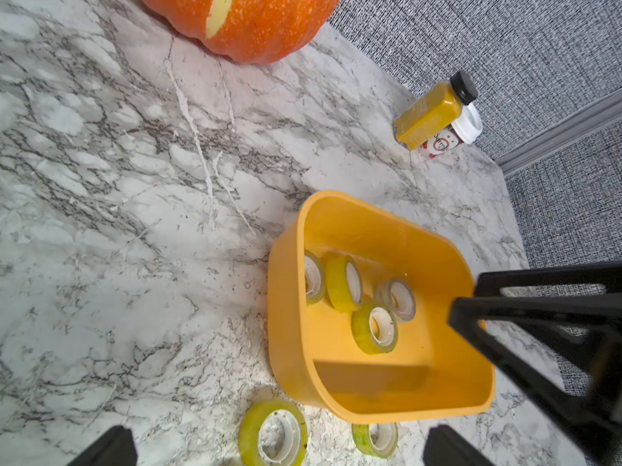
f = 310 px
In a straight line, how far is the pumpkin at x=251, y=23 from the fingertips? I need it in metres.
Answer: It measures 0.276 m.
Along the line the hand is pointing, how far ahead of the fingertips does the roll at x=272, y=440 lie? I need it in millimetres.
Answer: 81 mm.
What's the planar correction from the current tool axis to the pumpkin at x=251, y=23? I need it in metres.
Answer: You'd move 0.018 m to the left and 0.139 m up.
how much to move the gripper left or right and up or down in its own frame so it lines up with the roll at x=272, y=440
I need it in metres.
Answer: Aligning the claw with the roll at x=272, y=440 in the end effector's frame takes 0.001 m to the left and 0.116 m down.
